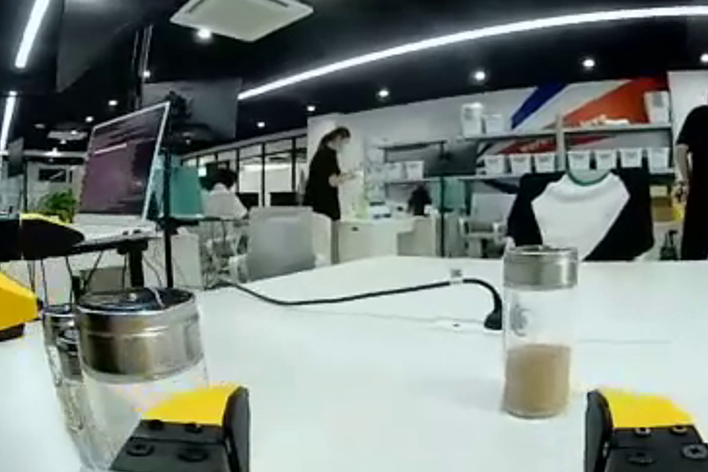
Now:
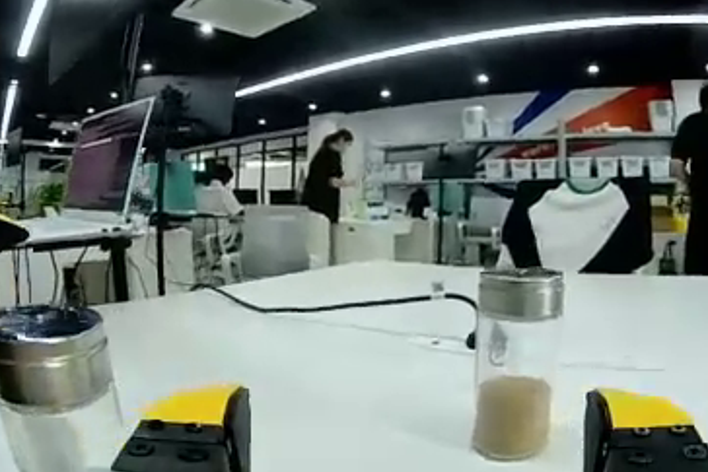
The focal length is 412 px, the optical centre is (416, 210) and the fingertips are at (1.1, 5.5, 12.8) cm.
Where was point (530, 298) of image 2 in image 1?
[549, 269]
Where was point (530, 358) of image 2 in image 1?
[550, 327]
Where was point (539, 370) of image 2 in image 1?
[559, 337]
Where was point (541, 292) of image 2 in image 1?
[559, 263]
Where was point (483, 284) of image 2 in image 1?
[507, 259]
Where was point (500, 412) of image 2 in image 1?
[525, 377]
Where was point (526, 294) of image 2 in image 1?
[545, 265]
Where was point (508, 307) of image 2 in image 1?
[530, 278]
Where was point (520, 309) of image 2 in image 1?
[540, 279]
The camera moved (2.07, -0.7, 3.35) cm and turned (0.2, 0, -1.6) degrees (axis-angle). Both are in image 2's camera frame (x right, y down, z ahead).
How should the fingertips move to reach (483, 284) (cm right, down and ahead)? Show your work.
In image 1: (507, 259)
Lens distortion: small
With the camera's turn undone = (507, 259) rotated by (-0.2, 0, 1.6) degrees = (506, 263)
Shift in x = 506 - 483 = 23 px
Pixels from centre = 506 - 416 = 90 px
Depth = (focal length * move right - pixels from centre * move ahead) / shift = (412 * 2.07 - 90 * 3.35) / 23 = (852.84 - 301.5) / 23 = 551.34 / 23 = 24.0 cm
Right of the camera = (x - centre x) * depth / focal length = (483 - 416) * 24.0 / 412 = 3.9 cm
Down from the camera = (y - centre y) * depth / focal length = (284 - 210) * 24.0 / 412 = 4.3 cm
From the fingertips = (right, down, depth) - fingertips = (3.9, 4.3, 24.0) - (1.1, 5.5, 12.8) = (2.8, -1.2, 11.2) cm
Between the fingers? no
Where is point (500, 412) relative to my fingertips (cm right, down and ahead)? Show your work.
In image 1: (525, 377)
Lens distortion: too large to triangulate
Depth ≈ 23.1 cm
Right of the camera ≈ 5.3 cm
Down from the camera ≈ 12.7 cm
From the fingertips = (right, down, depth) - fingertips = (5.3, 12.7, 23.1) - (1.1, 5.5, 12.8) = (4.2, 7.2, 10.3) cm
Between the fingers? no
